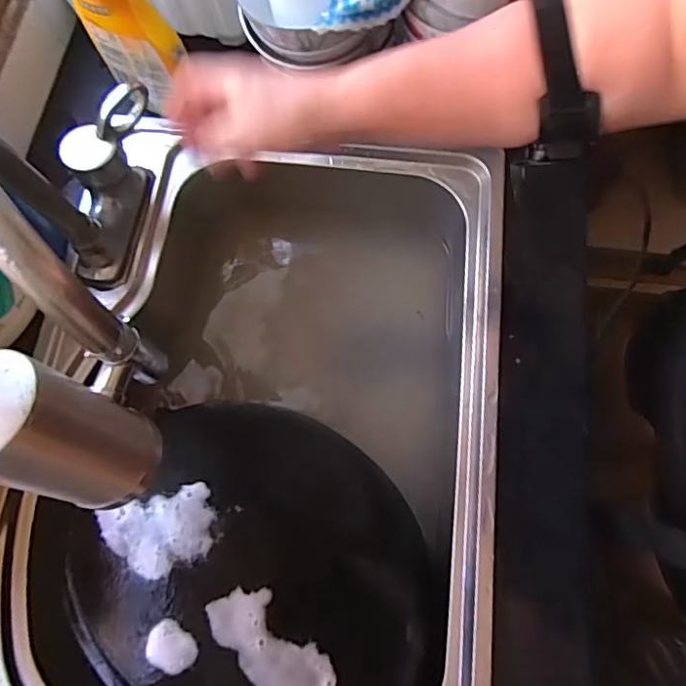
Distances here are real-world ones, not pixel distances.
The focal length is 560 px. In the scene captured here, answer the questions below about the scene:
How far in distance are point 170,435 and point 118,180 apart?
0.790 ft

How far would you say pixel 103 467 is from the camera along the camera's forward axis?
31.7cm

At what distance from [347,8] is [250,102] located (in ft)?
0.480

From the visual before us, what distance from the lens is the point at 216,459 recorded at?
467mm

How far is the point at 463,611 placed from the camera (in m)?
0.473

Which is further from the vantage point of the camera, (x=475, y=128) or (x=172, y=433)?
(x=172, y=433)

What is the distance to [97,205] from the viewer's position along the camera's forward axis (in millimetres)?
532

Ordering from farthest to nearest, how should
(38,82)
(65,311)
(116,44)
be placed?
(38,82) > (116,44) > (65,311)

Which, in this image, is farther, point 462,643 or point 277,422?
point 277,422

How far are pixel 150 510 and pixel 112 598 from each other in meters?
0.057

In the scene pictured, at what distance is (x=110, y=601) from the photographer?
397mm

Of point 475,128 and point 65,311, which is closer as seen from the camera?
point 65,311

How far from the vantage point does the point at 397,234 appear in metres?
0.698

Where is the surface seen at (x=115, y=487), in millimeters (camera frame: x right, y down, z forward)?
(-125, 79, 330)

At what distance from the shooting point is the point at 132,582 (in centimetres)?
39.2

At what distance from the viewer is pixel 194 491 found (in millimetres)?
429

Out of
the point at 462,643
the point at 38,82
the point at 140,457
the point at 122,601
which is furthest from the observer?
the point at 38,82

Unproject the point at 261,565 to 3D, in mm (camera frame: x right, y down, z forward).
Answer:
(-55, 152, 405)

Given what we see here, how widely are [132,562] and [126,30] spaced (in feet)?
1.446

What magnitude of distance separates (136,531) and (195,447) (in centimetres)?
8.3

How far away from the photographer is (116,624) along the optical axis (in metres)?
0.390

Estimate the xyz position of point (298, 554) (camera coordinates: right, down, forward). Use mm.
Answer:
(-31, 152, 421)

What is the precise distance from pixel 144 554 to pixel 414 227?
0.467 meters
